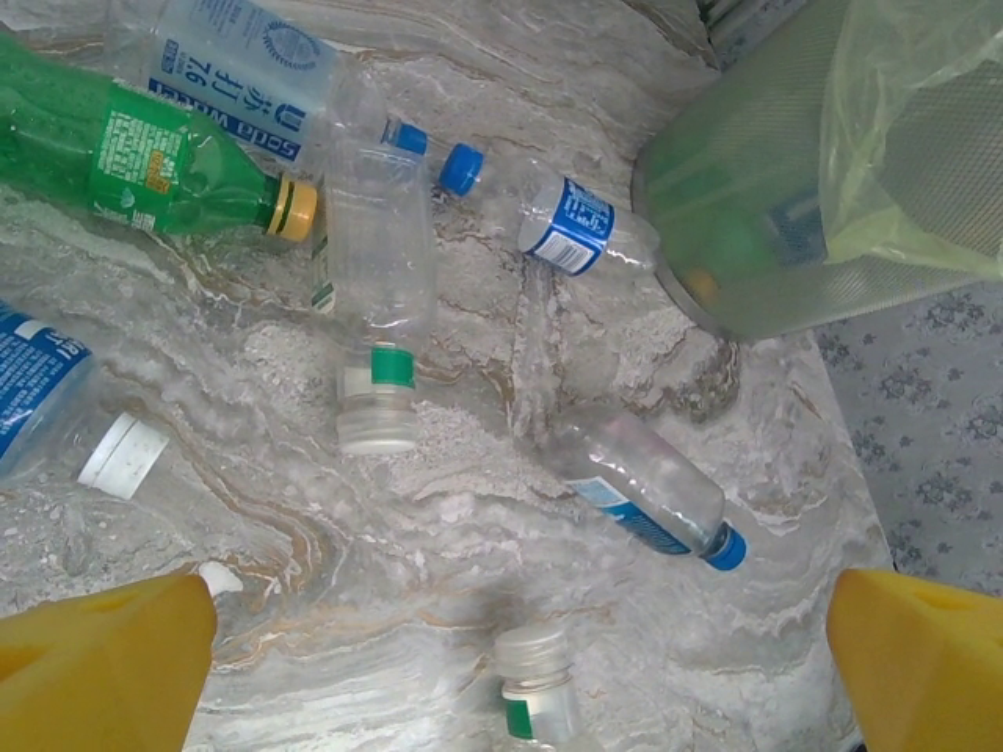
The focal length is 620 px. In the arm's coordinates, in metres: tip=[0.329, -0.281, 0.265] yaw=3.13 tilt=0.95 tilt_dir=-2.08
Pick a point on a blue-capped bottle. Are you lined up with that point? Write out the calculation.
Blue-capped bottle: at (643, 489)
Where the gripper would land if lowered vertically: (229, 601)
Offset right in the image ≈ 0.215 m
Offset up in the image ≈ 0.065 m
Image right, in the arm's axes = (cos(yaw), sin(yaw)) = (cos(3.13), sin(3.13)) = (-1.000, 0.012)
Image up, in the arm's axes = (-sin(yaw), cos(yaw)) = (-0.012, -1.000)
Move = offset right · image right + offset up · image up = 0.215 · (-1.000, 0.012) + 0.065 · (-0.012, -1.000) = (-0.216, -0.062) m
Goal = tip + move = (0.329, -0.281) + (-0.216, -0.062) = (0.113, -0.343) m
Distance to move = √((-0.216)² + (-0.062)²) = 0.225 m
Lined up (within 0.02 m)? 0.225 ≥ 0.02, so no
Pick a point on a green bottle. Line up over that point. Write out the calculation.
Green bottle: at (141, 149)
Where the gripper would land if lowered vertically: (229, 601)
Offset right in the image ≈ -0.073 m
Offset up in the image ≈ 0.180 m
Image right, in the arm's axes = (cos(yaw), sin(yaw)) = (cos(3.13), sin(3.13)) = (-1.000, 0.012)
Image up, in the arm's axes = (-sin(yaw), cos(yaw)) = (-0.012, -1.000)
Move = offset right · image right + offset up · image up = -0.073 · (-1.000, 0.012) + 0.180 · (-0.012, -1.000) = (0.071, -0.181) m
Goal = tip + move = (0.329, -0.281) + (0.071, -0.181) = (0.400, -0.462) m
Distance to move = √(0.071² + (-0.181)²) = 0.194 m
Lined up before moving (within 0.02 m)? 0.194 ≥ 0.02, so no
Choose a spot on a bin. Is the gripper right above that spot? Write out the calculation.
Bin: at (753, 235)
Where the gripper would land if lowered vertically: (229, 601)
Offset right in the image ≈ 0.293 m
Offset up in the image ≈ 0.245 m
Image right, in the arm's axes = (cos(yaw), sin(yaw)) = (cos(3.13), sin(3.13)) = (-1.000, 0.012)
Image up, in the arm's axes = (-sin(yaw), cos(yaw)) = (-0.012, -1.000)
Move = offset right · image right + offset up · image up = 0.293 · (-1.000, 0.012) + 0.245 · (-0.012, -1.000) = (-0.296, -0.241) m
Goal = tip + move = (0.329, -0.281) + (-0.296, -0.241) = (0.033, -0.522) m
Distance to move = √((-0.296)² + (-0.241)²) = 0.382 m
Lined up (within 0.02 m)? 0.382 ≥ 0.02, so no
